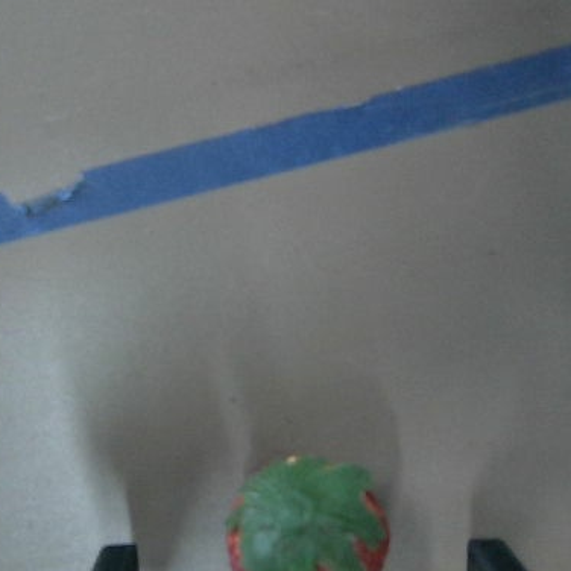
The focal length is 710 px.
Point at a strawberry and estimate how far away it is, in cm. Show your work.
Location: (307, 521)
Opposite edges: (234, 507), (382, 566)
Apparent size = √((382 - 234)² + (566 - 507)²) = 159 px
Actual size ≈ 3.0 cm
Distance from the camera = focal length × actual size / apparent size = 710 × 3.0 / 159 = 13.4 cm
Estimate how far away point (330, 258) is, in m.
0.143
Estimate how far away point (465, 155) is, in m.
0.140
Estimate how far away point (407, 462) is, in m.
0.151
